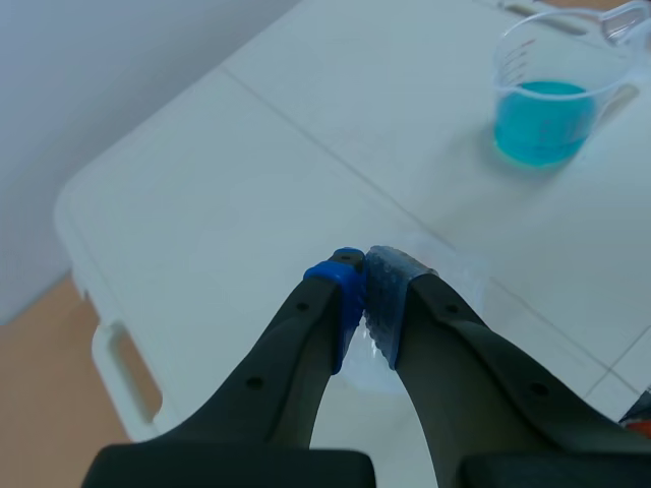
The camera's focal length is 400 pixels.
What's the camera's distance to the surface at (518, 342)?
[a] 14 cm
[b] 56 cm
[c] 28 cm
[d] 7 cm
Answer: c
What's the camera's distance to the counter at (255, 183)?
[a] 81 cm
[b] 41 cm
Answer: b
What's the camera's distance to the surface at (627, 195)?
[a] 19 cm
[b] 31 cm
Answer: b
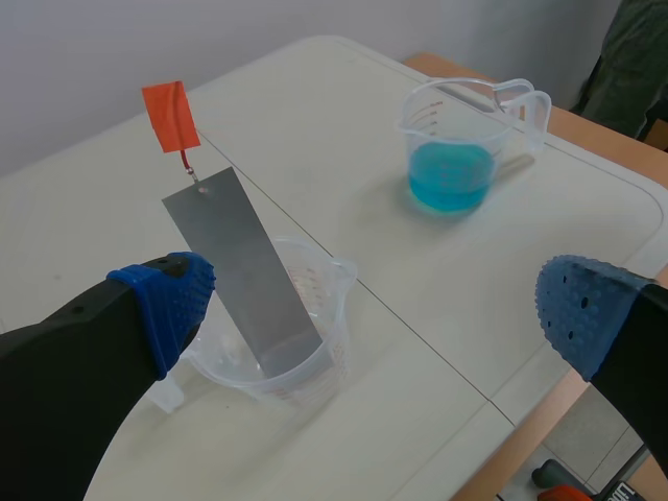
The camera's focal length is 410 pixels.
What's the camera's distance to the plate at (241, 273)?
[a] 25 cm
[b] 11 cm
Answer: a
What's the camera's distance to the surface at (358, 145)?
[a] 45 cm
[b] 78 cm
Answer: a
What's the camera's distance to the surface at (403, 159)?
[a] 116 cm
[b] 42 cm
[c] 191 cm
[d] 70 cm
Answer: b
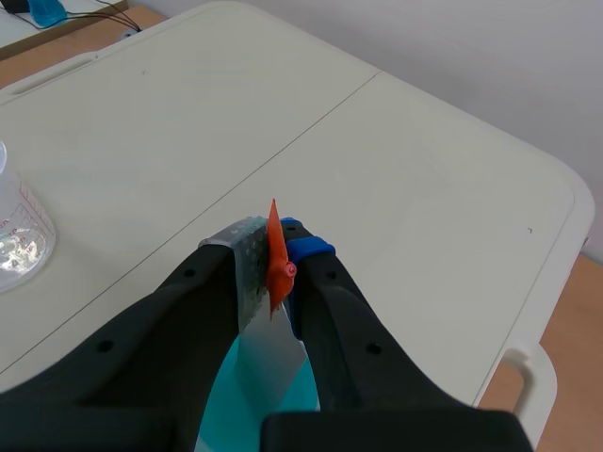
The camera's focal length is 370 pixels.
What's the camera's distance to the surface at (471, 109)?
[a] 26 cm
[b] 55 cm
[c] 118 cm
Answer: b
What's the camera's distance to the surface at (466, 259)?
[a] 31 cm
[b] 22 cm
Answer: a
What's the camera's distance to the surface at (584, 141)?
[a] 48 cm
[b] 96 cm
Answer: a
